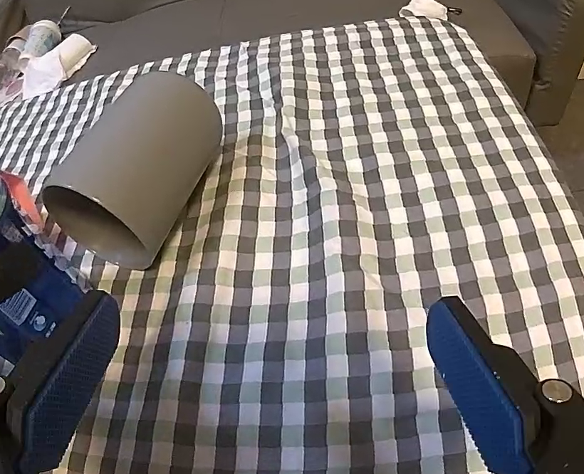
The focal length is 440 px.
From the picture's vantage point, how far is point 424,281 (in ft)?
0.669

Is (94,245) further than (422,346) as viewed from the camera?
Yes

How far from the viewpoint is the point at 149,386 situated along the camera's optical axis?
192 millimetres

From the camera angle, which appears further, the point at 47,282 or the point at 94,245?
the point at 94,245

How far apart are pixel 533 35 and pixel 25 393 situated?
0.827 m

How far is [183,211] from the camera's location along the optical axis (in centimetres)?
25.8

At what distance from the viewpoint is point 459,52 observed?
11.92 inches

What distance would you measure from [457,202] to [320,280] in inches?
3.36

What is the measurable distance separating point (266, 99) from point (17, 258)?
0.680 ft

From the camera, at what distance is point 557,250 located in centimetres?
19.5

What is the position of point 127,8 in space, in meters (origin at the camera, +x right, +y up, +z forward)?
(-0.422, 0.575, 0.958)

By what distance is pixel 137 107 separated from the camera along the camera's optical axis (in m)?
0.218

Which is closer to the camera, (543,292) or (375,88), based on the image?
(543,292)

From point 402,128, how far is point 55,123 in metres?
0.298

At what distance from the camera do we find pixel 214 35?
0.800m

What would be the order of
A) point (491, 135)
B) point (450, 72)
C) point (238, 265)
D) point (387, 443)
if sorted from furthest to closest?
point (450, 72) > point (491, 135) > point (238, 265) > point (387, 443)

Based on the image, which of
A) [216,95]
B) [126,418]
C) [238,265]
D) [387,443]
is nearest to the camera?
[387,443]

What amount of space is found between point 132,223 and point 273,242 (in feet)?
0.248

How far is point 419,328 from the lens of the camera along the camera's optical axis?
191 mm

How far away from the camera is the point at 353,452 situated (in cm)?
16.5

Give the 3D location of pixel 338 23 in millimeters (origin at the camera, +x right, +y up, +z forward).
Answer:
(89, 390, 737)

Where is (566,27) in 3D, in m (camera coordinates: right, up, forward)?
(0.447, 0.316, 0.543)

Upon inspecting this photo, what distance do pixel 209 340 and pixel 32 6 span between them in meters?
1.206
